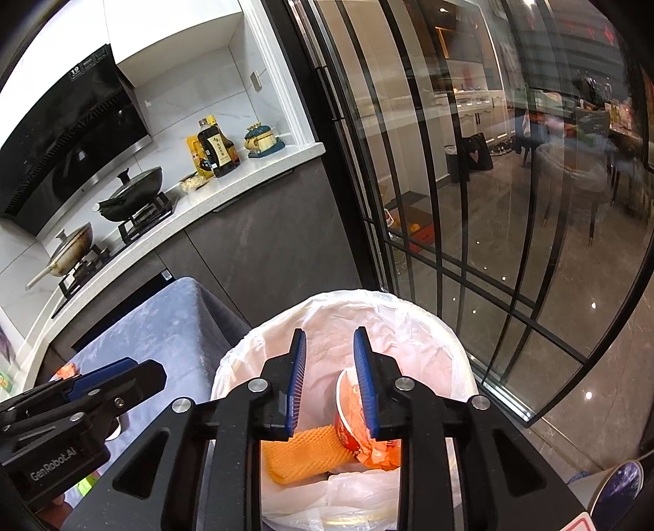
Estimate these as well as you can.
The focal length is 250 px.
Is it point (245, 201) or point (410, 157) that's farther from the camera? Point (245, 201)
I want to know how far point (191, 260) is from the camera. ~73.0 centimetres
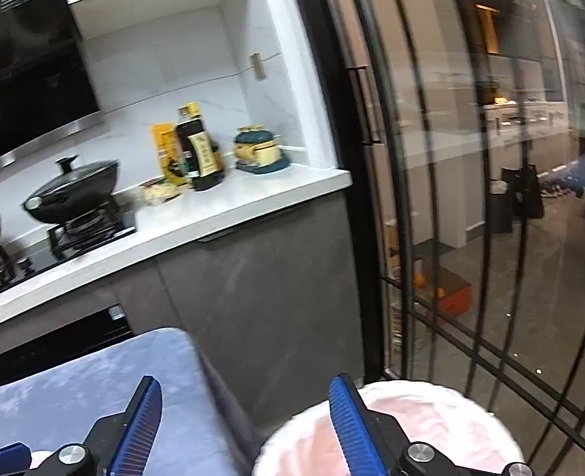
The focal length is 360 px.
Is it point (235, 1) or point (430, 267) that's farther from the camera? Point (235, 1)
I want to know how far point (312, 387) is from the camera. ~110.5 centimetres
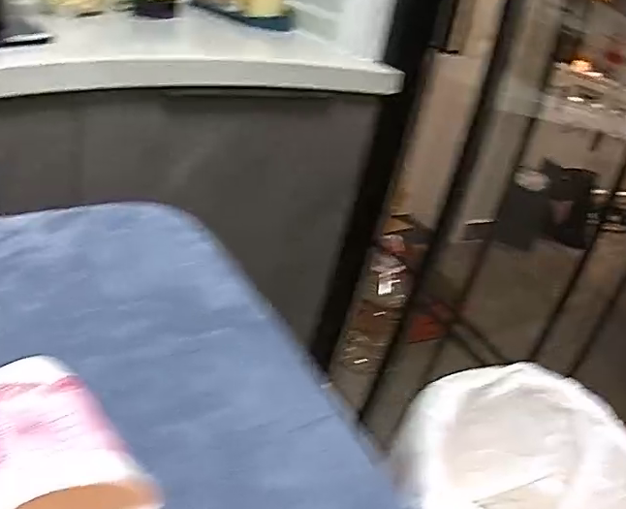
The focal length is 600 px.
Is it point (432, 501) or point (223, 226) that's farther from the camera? Point (223, 226)
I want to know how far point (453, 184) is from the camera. ~95.8 centimetres
